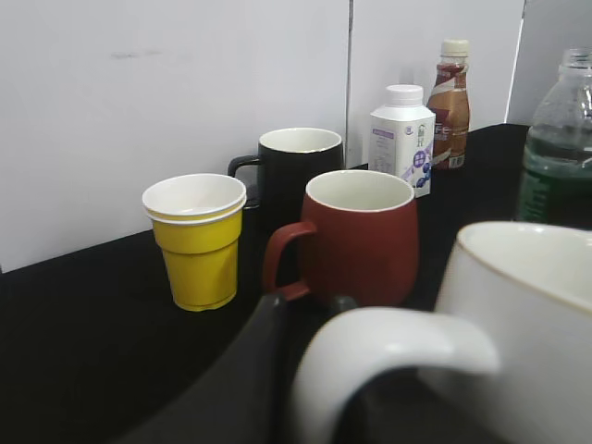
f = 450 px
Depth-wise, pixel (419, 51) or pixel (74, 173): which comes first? pixel (74, 173)
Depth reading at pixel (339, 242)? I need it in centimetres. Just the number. 29.9
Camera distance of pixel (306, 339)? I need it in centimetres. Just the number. 30.0
